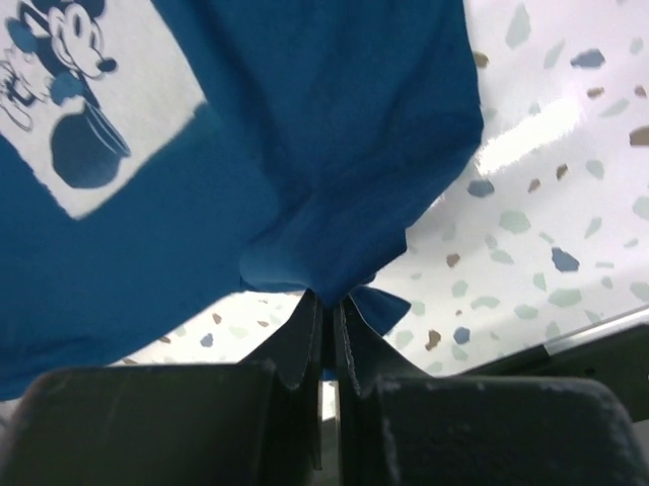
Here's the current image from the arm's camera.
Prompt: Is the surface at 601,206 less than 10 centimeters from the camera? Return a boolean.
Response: false

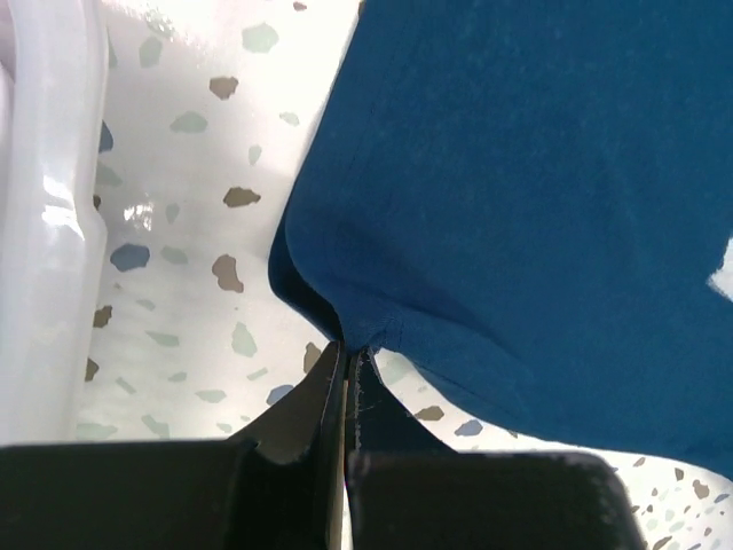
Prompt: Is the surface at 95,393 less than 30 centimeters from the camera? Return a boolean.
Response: true

